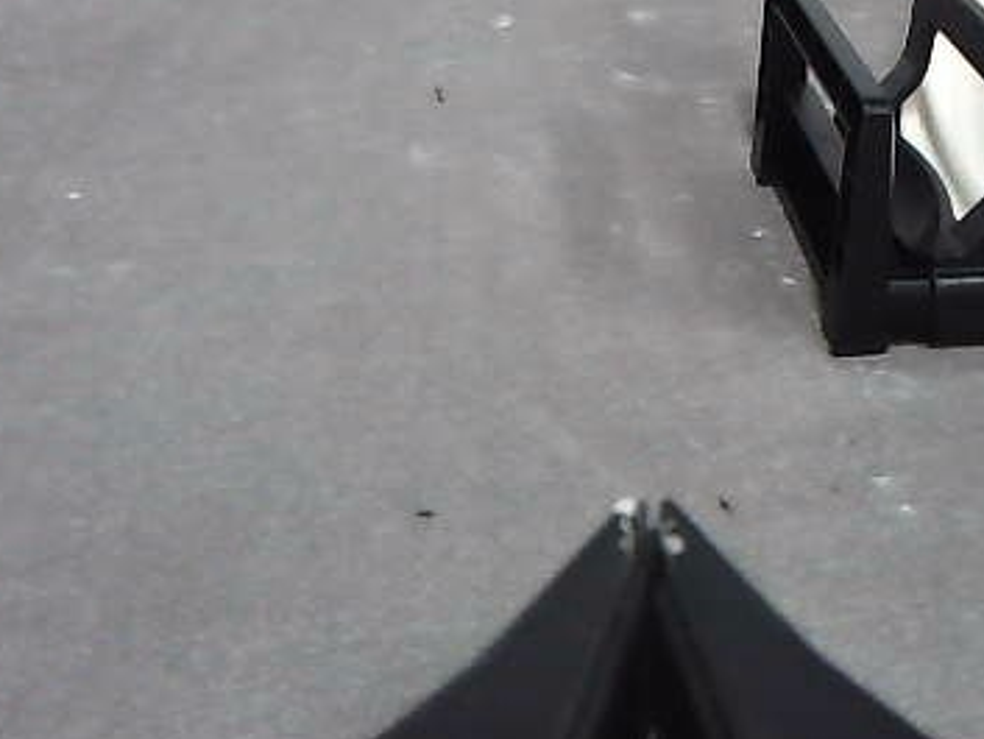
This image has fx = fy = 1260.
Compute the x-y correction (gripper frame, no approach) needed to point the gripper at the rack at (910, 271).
right: 7.3 cm, down: 5.1 cm
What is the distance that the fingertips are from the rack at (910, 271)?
25.1 cm
